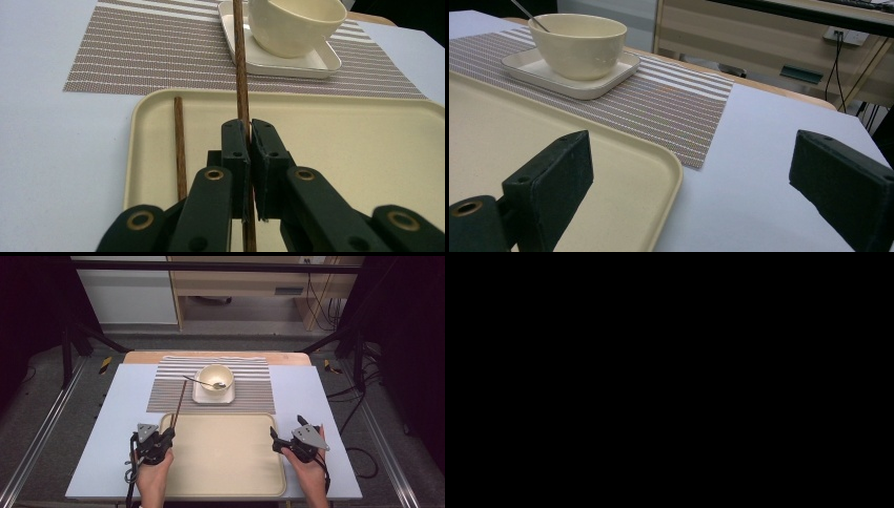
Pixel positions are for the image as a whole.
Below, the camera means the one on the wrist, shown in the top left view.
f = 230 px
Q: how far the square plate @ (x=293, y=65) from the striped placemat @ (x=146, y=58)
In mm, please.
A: 178 millimeters
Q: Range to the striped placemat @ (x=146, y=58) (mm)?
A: 242 millimeters
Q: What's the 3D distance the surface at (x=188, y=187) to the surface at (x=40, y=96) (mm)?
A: 144 millimeters
